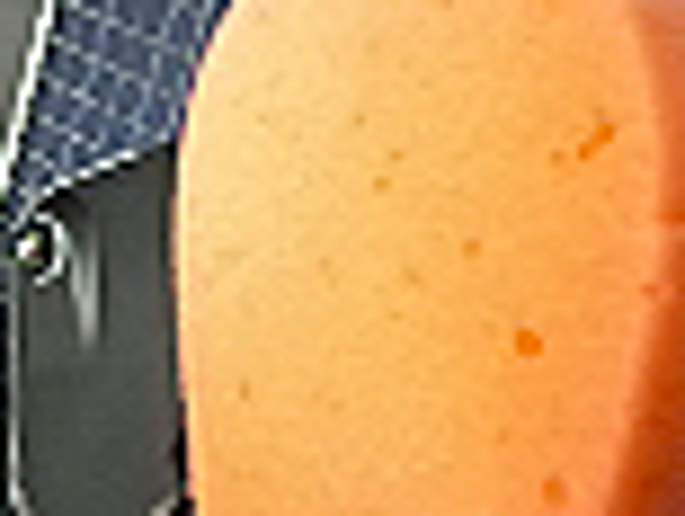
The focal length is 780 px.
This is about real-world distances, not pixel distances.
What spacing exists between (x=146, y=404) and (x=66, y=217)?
0.177 metres

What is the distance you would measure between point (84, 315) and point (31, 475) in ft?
0.455

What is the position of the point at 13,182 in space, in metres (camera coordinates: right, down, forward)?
(-0.465, -0.107, 1.148)

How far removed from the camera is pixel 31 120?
44.38 inches

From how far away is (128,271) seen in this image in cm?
61.4

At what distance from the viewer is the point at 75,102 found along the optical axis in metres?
1.075

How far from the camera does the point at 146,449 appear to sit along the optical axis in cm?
57.8

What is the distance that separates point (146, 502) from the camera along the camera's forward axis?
0.572m

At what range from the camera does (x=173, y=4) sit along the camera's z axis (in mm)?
981

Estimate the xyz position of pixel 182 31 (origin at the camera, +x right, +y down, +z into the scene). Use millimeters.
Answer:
(-193, -276, 973)

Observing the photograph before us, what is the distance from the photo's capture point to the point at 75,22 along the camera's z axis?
1.079 m

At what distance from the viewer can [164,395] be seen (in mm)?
575
